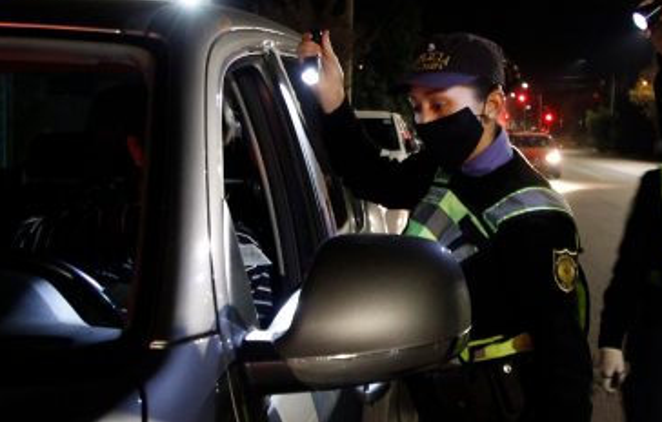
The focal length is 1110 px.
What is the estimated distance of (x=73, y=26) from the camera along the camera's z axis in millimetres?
2046

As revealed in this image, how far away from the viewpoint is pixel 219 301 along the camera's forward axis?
5.75ft

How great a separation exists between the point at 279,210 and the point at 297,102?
0.48 meters

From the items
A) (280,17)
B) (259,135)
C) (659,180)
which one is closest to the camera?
(259,135)

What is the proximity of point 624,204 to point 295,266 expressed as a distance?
70.2 ft

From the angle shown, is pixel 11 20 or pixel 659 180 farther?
pixel 659 180

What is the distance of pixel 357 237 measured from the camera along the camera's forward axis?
1.74 metres

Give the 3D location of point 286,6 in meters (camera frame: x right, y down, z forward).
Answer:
(-1.13, -5.27, 28.95)

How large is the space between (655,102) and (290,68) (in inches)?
40.7

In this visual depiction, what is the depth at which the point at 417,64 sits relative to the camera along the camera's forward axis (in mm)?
2911

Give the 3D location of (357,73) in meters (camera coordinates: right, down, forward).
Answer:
(0.74, -3.79, 30.82)

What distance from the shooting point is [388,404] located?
2844 mm

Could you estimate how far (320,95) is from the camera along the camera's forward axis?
354 cm

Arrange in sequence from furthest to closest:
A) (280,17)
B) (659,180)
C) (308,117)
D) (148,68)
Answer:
1. (280,17)
2. (659,180)
3. (308,117)
4. (148,68)

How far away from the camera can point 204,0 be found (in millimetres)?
2467

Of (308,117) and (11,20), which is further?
(308,117)

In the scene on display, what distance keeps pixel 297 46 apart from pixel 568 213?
105 cm

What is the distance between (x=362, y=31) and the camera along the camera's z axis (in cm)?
3021

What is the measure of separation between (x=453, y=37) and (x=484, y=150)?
1.09ft

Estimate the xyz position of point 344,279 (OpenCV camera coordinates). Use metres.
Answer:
(0.02, 0.10, 1.65)

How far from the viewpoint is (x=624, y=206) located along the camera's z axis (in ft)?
72.8

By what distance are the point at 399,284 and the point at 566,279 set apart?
36.2 inches

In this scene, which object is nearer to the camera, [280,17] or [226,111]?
[226,111]
